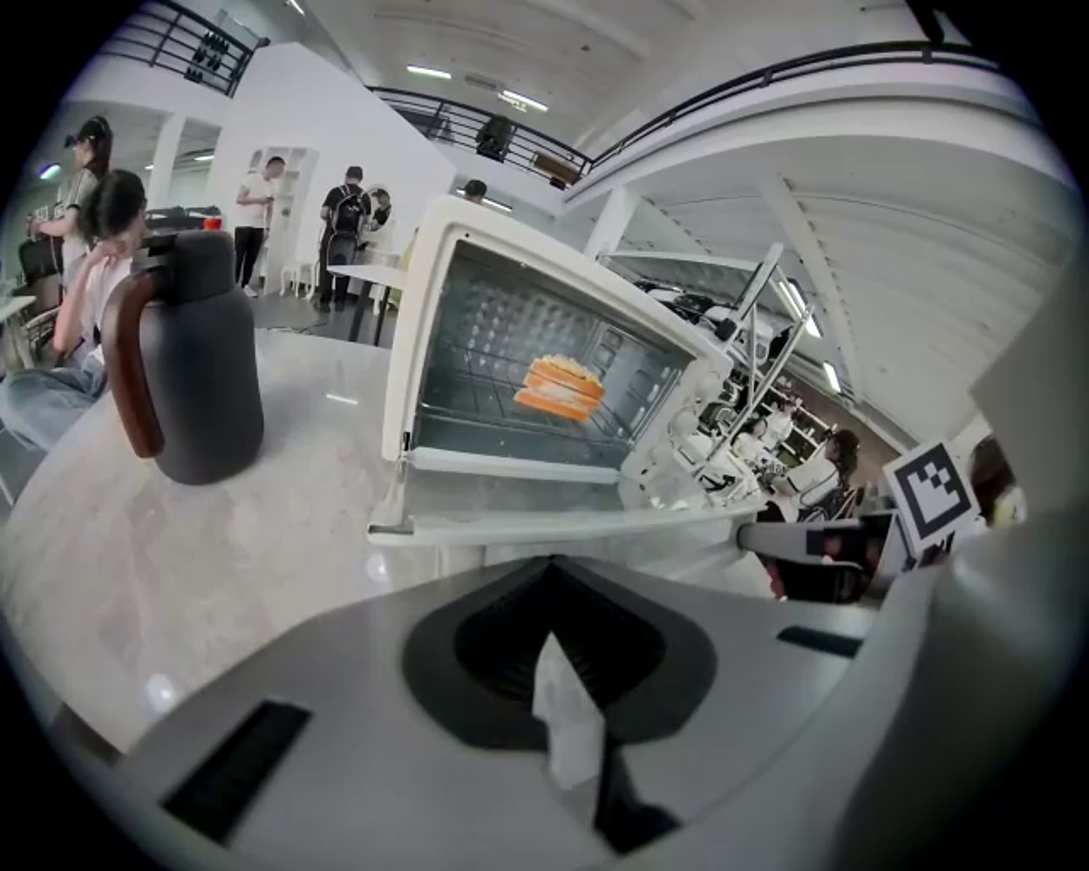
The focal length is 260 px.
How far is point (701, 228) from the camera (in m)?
2.560
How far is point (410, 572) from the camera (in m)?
0.187
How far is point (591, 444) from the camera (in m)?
0.398
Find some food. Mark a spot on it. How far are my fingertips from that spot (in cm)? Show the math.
Where the fingertips would meet: at (564, 549), depth ≈ 11.0 cm
Food: at (562, 385), depth ≈ 32.6 cm
Ahead = object depth - fingertip depth = 32.6 - 11.0 = 21.6 cm
Right of the fingertips ≈ 1.2 cm
Down from the fingertips ≈ -11.4 cm
Distance = sqrt(ahead^2 + right^2 + down^2) = sqrt(21.6^2 + 1.2^2 + (-11.4)^2) = 24.5 cm
